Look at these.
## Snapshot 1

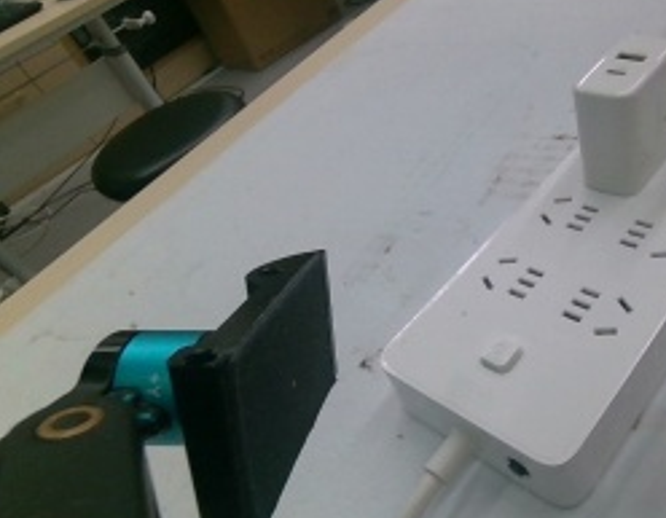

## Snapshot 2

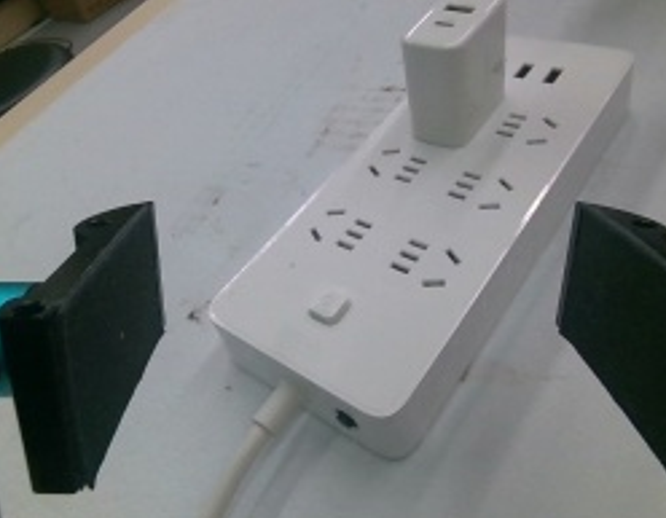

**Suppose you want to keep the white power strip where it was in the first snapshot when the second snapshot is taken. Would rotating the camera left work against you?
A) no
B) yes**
A)

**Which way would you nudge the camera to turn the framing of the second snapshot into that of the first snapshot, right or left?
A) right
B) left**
B)

